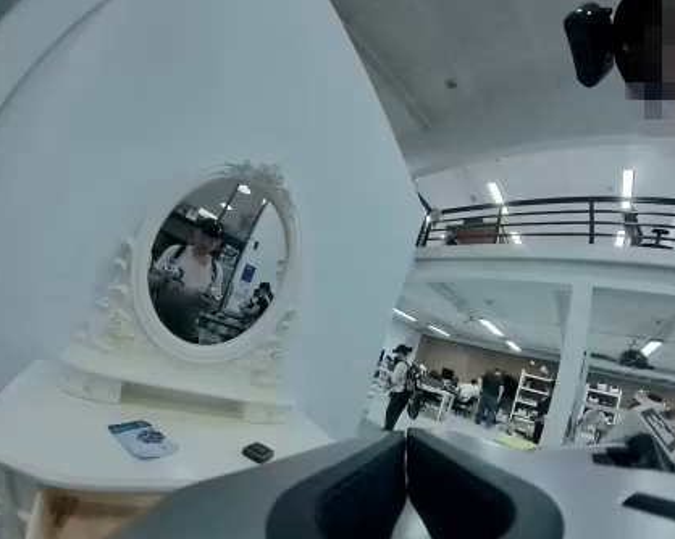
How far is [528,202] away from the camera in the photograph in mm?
2682

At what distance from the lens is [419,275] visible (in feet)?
11.56

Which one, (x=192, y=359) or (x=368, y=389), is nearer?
(x=192, y=359)

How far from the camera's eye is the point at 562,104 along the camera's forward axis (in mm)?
2570

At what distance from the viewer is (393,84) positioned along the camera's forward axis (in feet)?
13.40

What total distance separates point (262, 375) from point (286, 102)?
1055 mm

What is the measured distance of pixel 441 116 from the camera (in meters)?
4.36

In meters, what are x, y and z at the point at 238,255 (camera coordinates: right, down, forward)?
(-0.357, -0.054, 0.897)

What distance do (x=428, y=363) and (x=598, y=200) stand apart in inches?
173.68

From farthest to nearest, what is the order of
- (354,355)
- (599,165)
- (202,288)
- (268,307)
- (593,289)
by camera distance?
(599,165)
(593,289)
(354,355)
(268,307)
(202,288)

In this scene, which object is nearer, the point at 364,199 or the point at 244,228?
the point at 244,228

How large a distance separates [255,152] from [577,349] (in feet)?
9.12

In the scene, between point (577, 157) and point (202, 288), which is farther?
point (577, 157)

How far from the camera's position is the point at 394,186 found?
1.32m

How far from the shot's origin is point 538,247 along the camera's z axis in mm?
2176

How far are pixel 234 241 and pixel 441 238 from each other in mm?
3059

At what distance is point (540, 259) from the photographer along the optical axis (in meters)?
2.13

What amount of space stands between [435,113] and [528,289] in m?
3.98

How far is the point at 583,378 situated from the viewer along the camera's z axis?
4.486 ft

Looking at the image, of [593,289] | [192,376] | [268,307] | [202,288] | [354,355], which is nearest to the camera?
[192,376]

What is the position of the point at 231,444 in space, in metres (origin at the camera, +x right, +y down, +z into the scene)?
(-0.313, 0.454, 0.564)

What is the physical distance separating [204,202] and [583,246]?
3.12 meters

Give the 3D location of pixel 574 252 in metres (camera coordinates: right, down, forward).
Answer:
(2.432, -0.285, 1.828)
